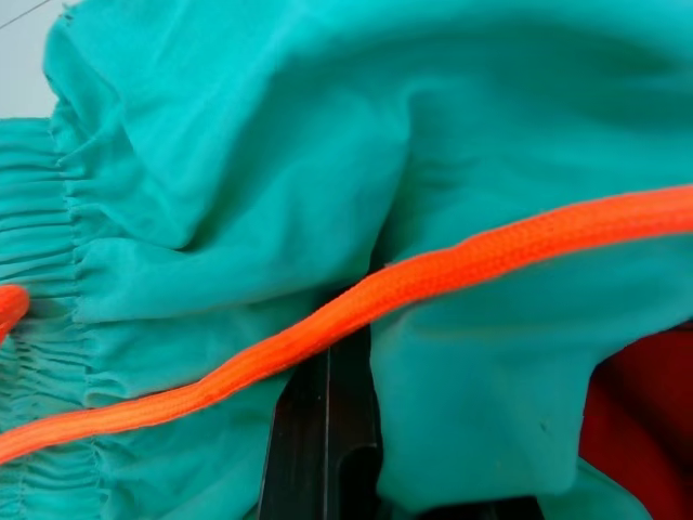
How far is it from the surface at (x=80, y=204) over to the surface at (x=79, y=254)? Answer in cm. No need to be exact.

1 cm.

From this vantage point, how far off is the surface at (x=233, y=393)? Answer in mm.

75 mm.

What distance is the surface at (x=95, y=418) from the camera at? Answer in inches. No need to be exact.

4 in.

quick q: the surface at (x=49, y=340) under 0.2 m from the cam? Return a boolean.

True

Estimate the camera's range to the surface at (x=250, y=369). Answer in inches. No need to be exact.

3 in.

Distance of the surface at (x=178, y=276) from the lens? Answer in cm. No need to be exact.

8 cm.

